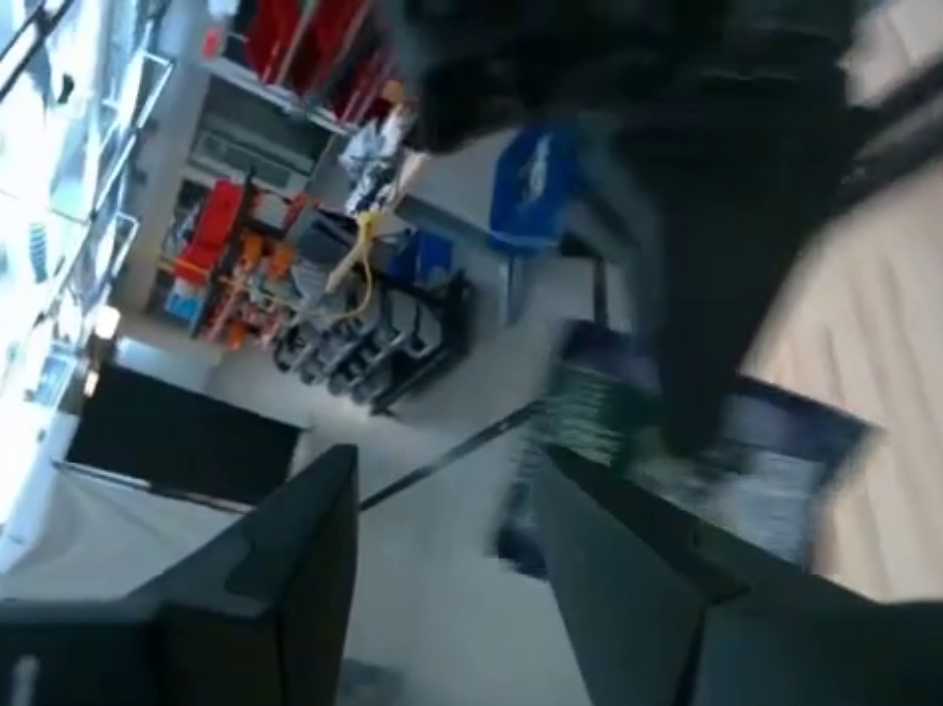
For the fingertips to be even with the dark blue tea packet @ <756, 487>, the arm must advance 3 centimeters.
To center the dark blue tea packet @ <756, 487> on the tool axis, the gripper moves 7 centimeters to the right and 2 centimeters down.
